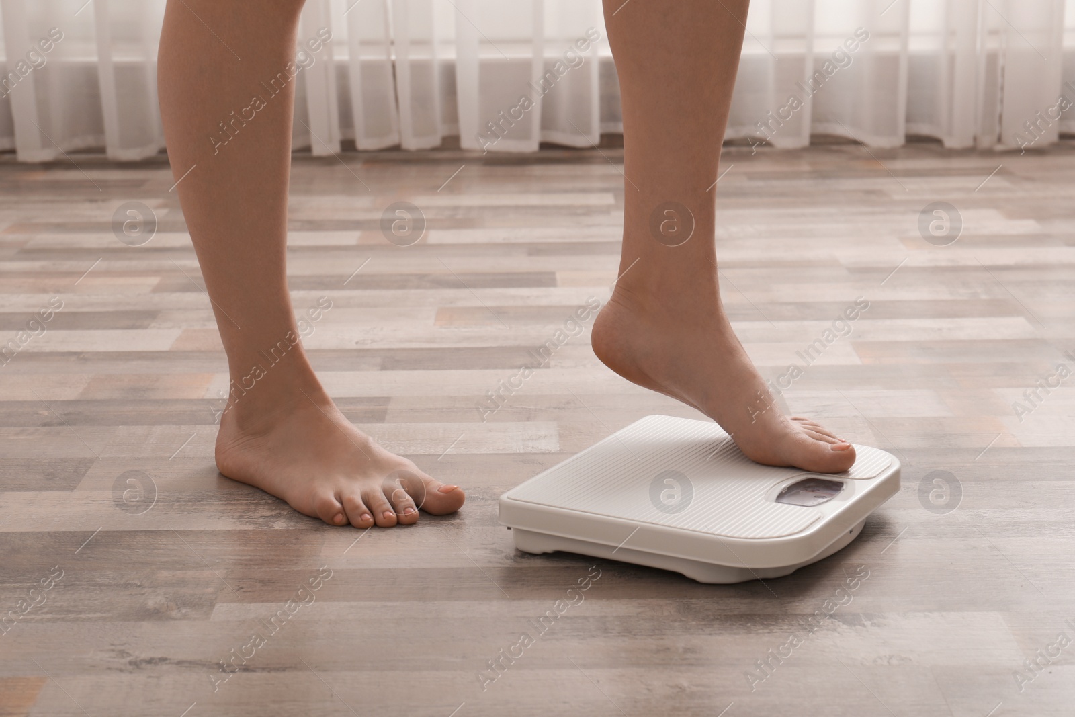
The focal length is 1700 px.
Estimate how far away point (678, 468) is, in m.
1.471
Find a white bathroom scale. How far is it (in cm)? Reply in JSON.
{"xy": [693, 503], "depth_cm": 139.2}
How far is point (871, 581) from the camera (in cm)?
135.4
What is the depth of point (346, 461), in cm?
151.1
